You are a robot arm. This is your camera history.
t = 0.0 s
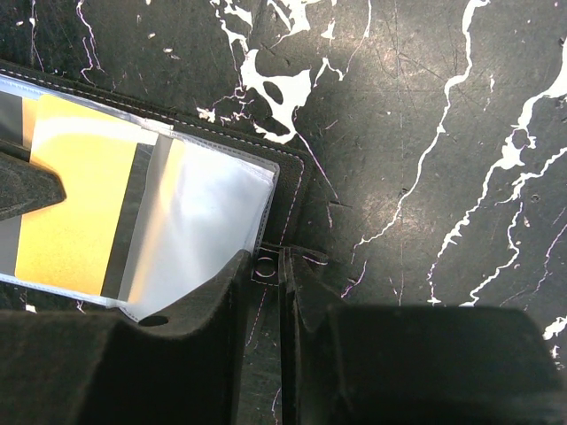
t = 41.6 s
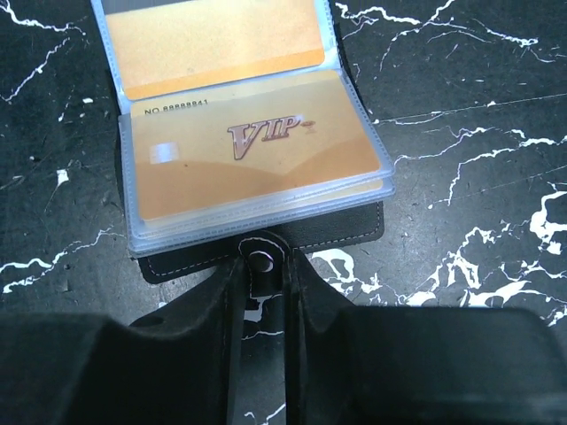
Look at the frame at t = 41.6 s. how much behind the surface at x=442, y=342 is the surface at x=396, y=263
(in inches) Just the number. 5.2
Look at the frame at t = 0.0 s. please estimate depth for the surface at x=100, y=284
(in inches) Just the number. 6.3
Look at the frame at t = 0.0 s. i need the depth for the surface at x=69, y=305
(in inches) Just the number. 7.1
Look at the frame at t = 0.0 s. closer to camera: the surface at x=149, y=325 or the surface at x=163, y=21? surface at x=149, y=325
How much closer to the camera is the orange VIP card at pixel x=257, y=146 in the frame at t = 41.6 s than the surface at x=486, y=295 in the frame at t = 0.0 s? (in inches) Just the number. 1.0
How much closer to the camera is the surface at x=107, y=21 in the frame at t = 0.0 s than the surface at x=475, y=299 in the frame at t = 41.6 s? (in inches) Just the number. 1.5
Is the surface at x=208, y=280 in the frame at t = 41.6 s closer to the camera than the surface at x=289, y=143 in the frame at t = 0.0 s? Yes
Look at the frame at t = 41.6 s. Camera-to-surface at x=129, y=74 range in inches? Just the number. 5.5
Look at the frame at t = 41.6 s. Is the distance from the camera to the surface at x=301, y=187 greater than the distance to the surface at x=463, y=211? No
